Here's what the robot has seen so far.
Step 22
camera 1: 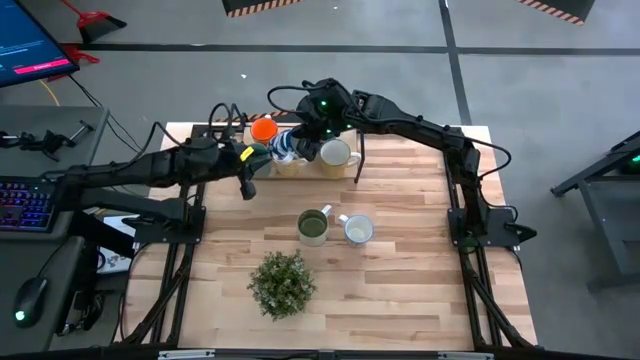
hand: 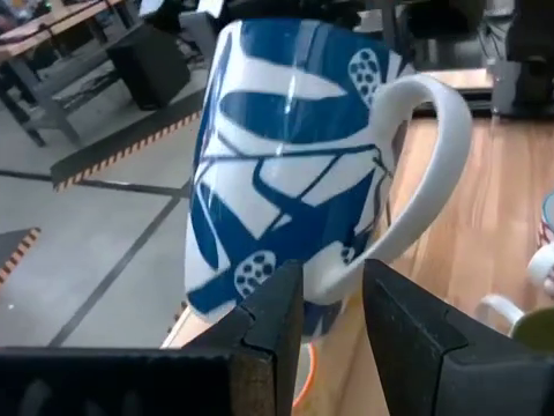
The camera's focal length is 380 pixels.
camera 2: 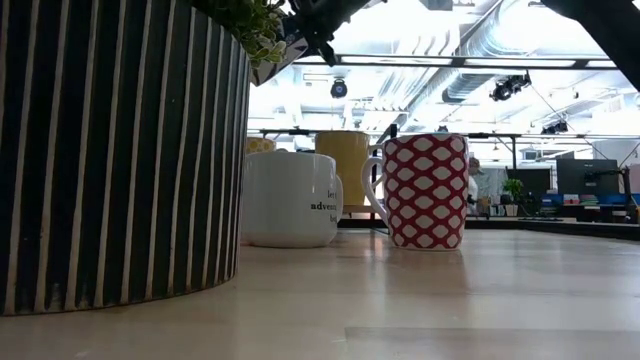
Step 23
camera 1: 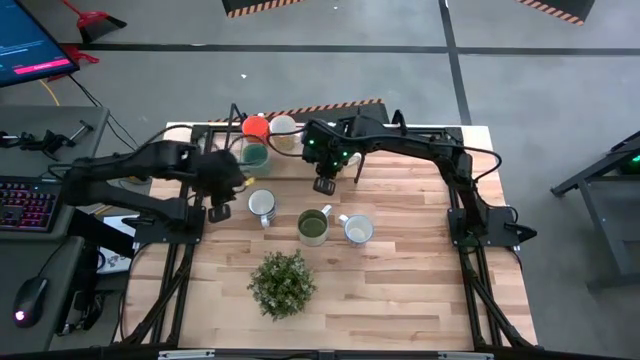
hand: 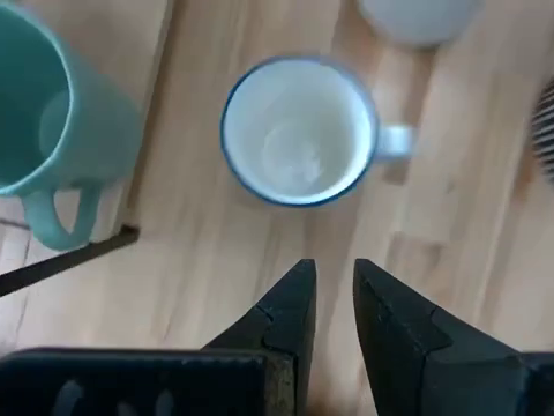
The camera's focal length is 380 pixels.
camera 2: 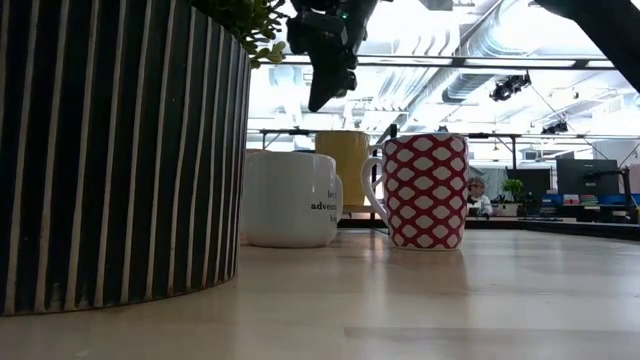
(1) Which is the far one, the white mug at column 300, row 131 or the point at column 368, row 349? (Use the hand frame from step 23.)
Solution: the white mug at column 300, row 131
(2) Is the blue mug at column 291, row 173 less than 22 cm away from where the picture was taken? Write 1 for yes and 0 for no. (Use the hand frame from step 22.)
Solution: 1
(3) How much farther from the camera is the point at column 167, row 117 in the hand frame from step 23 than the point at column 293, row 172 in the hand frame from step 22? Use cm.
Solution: 19.8 cm
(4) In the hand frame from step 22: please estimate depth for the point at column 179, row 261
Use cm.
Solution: 187.2 cm
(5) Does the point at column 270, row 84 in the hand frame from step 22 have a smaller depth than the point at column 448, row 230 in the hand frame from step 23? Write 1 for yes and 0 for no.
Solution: 1
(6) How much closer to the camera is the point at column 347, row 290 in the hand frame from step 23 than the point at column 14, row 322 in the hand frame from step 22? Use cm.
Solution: 159.7 cm
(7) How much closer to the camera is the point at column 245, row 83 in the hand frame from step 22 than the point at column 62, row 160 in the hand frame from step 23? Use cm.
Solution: 5.9 cm
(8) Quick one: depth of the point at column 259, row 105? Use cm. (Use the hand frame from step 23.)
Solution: 22.4 cm
